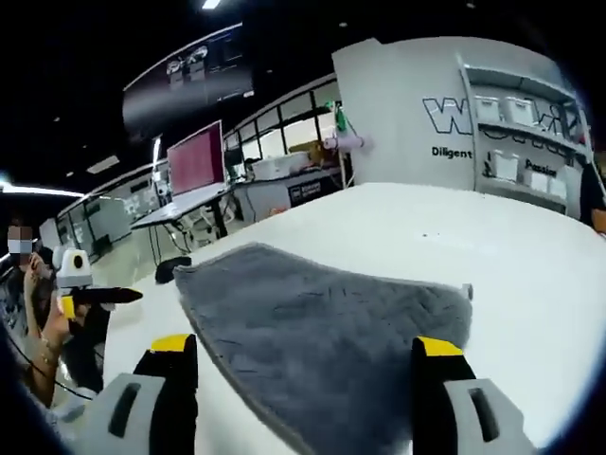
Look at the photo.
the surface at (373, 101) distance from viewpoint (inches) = 81.3
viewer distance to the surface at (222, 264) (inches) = 12.4
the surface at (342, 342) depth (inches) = 5.9
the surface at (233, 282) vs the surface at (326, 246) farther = surface at (326, 246)
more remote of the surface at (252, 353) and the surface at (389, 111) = surface at (389, 111)
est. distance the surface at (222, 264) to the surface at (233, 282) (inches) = 2.7
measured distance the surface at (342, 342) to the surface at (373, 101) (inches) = 113.5
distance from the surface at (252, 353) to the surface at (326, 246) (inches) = 10.4
